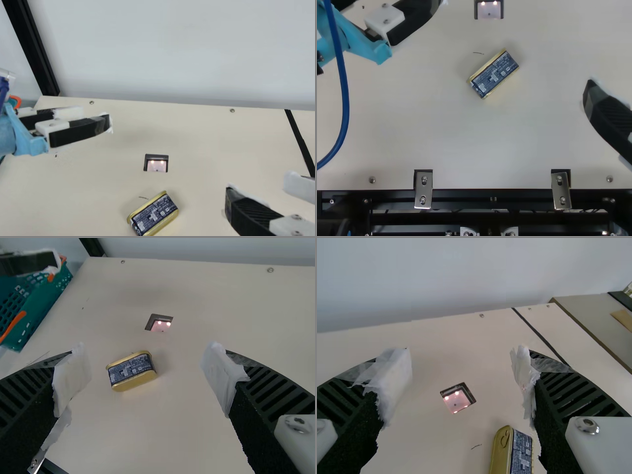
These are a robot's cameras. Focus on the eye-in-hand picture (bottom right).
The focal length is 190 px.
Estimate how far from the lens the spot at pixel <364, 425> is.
0.082 m or so.
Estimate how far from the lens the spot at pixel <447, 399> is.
0.367 m or so.
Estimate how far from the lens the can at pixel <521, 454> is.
0.292 m or so.
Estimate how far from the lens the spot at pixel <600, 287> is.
1.005 m or so.
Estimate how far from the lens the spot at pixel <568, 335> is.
0.667 m or so.
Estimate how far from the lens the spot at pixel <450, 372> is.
0.409 m or so.
